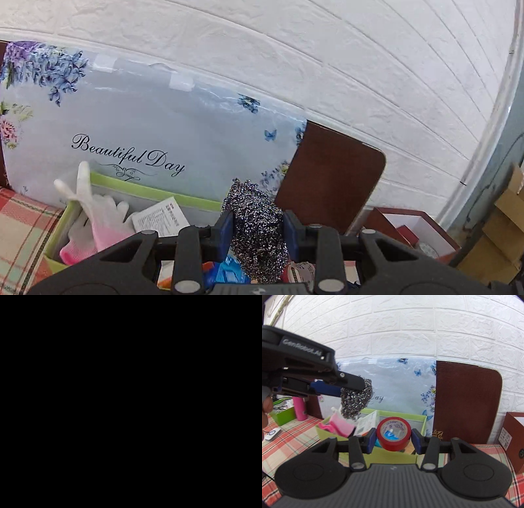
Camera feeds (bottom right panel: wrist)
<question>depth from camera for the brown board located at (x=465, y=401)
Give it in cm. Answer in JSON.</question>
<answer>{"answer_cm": 30.1}</answer>
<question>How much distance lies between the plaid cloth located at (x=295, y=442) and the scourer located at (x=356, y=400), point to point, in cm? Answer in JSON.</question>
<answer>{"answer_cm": 39.1}</answer>
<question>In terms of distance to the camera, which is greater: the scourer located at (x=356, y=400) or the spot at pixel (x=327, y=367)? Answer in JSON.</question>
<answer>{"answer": "scourer located at (x=356, y=400)"}</answer>
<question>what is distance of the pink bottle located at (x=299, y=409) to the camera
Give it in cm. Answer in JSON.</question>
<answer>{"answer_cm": 48.5}</answer>
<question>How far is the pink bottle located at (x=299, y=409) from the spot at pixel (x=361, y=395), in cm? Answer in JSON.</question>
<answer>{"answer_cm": 54.7}</answer>
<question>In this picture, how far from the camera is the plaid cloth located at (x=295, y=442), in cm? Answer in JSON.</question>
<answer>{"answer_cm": 32.2}</answer>
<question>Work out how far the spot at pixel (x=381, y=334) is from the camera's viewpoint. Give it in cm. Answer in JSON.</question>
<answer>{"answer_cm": 34.3}</answer>
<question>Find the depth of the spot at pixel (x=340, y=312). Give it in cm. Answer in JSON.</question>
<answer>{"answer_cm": 35.4}</answer>
